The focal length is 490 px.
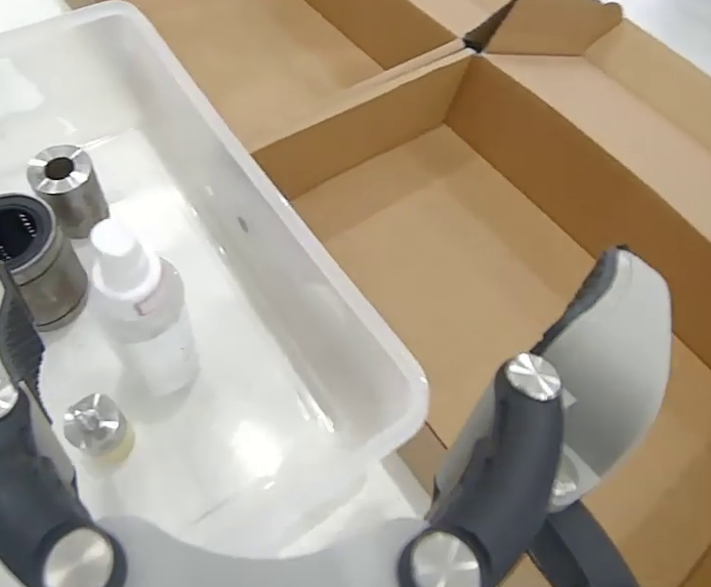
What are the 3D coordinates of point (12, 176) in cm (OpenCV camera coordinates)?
(-24.5, -8.0, 30.8)

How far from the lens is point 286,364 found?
0.965 ft

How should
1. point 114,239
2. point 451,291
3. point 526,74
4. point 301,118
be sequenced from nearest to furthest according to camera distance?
point 114,239 → point 301,118 → point 451,291 → point 526,74

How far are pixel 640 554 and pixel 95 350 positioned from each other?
12.65 inches

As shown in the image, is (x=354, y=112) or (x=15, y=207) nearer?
(x=15, y=207)

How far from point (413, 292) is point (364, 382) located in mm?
106

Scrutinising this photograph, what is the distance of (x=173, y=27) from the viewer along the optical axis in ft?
1.321

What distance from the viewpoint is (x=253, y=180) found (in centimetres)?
22.9

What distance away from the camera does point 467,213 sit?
36.8 cm

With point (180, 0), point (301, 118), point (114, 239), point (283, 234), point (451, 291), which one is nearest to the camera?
point (114, 239)

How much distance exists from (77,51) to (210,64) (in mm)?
135

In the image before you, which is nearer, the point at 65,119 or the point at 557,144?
the point at 65,119

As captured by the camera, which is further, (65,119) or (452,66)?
(452,66)

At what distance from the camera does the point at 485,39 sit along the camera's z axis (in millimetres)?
363

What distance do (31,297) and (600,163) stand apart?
1.165 feet

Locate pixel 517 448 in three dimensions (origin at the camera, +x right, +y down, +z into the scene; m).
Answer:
(0.024, 0.024, 0.082)

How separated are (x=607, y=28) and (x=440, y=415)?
0.433 m

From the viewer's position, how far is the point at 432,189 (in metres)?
0.372

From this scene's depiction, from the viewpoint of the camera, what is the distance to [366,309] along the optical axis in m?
0.210

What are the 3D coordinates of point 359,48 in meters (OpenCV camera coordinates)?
(0.002, -0.223, 0.431)

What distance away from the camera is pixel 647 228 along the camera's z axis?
0.332 meters

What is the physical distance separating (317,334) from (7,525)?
0.194 meters

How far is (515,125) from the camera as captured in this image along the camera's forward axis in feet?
1.189
